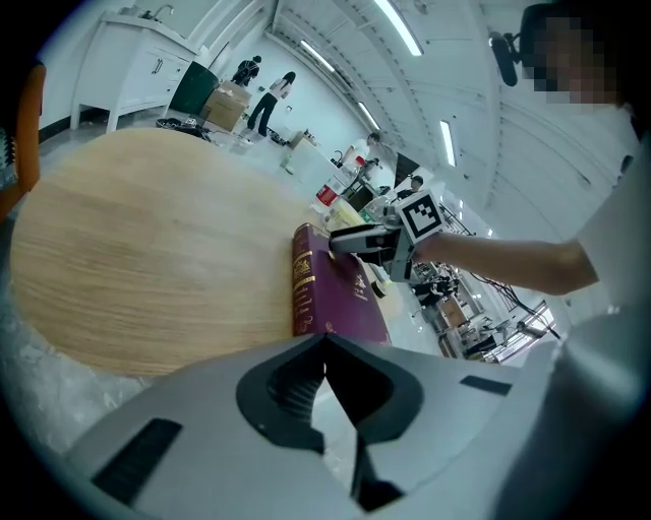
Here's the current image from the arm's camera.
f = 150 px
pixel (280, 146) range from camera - 341.9 centimeters
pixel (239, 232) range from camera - 20.9 centimeters
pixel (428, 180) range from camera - 380.3 centimeters
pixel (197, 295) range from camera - 12.0 centimeters
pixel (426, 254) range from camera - 24.4 centimeters
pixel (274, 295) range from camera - 18.7 centimeters
